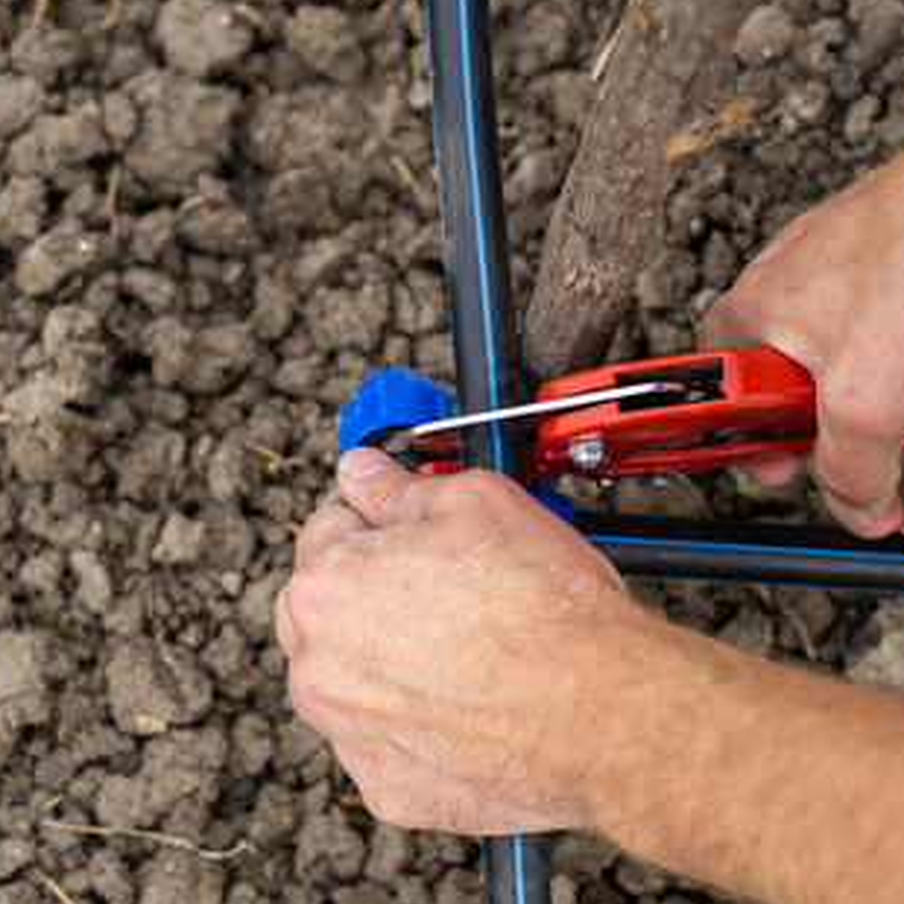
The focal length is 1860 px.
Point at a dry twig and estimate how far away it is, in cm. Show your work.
Pixel: (150, 838)
Opposite edges: (42, 820), (241, 852)
Size in pixels = sqrt((241 - 42)^2 + (852 - 820)^2) = 202 px
Physical size: about 7.1 cm
Distance from the camera = focal length * physical size / size in pixels = 1860 * 7.1 / 202 = 65.4 cm
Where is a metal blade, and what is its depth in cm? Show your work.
Pixel: (530, 411)
Opposite edges: (387, 440), (680, 384)
Size in pixels = sqrt((680 - 387)^2 + (440 - 384)^2) = 298 px
Physical size: about 9.0 cm
Distance from the camera = focal length * physical size / size in pixels = 1860 * 9.0 / 298 = 56.2 cm
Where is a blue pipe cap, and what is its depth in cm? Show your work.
Pixel: (390, 405)
Opposite edges: (337, 425), (440, 387)
Size in pixels = sqrt((440 - 337)^2 + (425 - 387)^2) = 110 px
Physical size: about 3.2 cm
Distance from the camera = focal length * physical size / size in pixels = 1860 * 3.2 / 110 = 54.1 cm
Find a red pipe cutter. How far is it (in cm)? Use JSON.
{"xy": [724, 416], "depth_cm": 52.9}
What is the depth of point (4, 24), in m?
0.741
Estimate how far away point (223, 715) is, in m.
0.677
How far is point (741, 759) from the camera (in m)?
0.460
